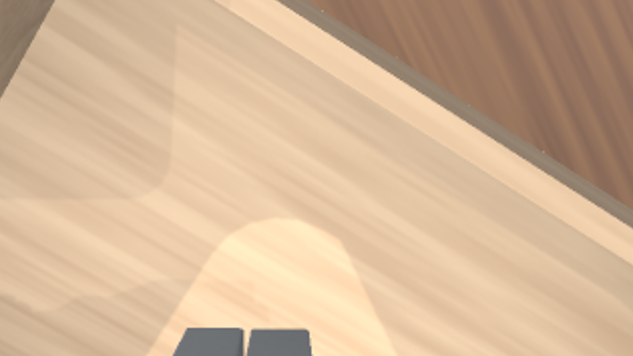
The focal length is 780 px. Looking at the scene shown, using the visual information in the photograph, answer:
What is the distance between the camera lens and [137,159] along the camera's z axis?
13.4cm

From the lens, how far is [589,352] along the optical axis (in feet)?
0.476

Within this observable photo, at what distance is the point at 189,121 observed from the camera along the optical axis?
0.132 m

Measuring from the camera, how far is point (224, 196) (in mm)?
136

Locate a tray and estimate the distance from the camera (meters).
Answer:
(246, 200), 0.136 meters

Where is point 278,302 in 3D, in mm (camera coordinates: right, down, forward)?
(-7, 22, 142)

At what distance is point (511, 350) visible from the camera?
0.145 meters

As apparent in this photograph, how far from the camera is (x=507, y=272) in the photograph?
141mm

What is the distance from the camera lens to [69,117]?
132 millimetres

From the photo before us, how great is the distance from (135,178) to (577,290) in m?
0.081

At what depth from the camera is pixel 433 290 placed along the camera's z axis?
0.141m

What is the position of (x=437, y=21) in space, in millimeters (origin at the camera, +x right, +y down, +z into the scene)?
(21, -27, 131)
